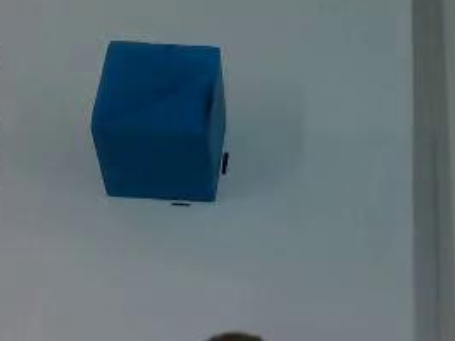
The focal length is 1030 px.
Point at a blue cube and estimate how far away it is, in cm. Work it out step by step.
Pixel: (163, 119)
Edge pixels: (155, 199), (164, 45)
Size in pixels = √((164 - 155)² + (199 - 45)²) = 154 px
Physical size ≈ 6.8 cm
Depth = focal length × physical size / size in pixels = 1030 × 6.8 / 154 = 45.5 cm
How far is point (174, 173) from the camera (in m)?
0.447
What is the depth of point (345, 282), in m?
0.436
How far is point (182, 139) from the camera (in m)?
0.429
